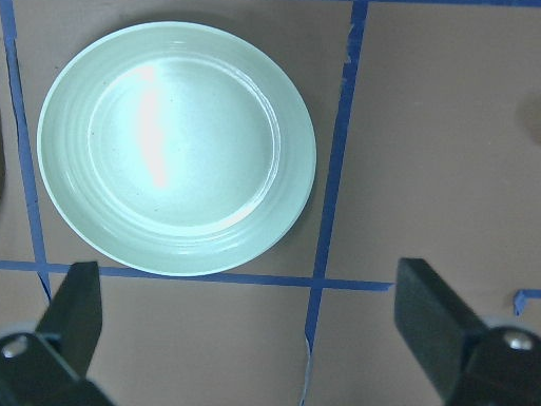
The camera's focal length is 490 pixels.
From where the picture was taken, the plate @ (176, 141) is about 14.3 in away.
Measured across, the plate @ (176, 141) comes to 7.7 in.
